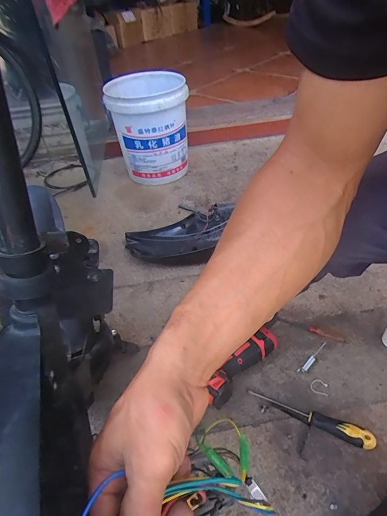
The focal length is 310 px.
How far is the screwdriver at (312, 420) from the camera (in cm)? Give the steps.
Edge pixels: (250, 390), (376, 446)
Actual size parallel to the image plane ≈ 25.9 cm
Size in the image = sqrt((376 - 250)^2 + (446 - 390)^2) = 138 px
Depth = focal length * actual size / size in the image = 310 * 25.9 / 138 = 58.2 cm
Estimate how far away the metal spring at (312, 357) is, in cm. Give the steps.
Edge pixels: (326, 341), (298, 372)
Actual size parallel to the image plane ≈ 9.1 cm
Size in the image = sqrt((326 - 298)^2 + (372 - 341)^2) = 42 px
Depth = focal length * actual size / size in the image = 310 * 9.1 / 42 = 67.2 cm
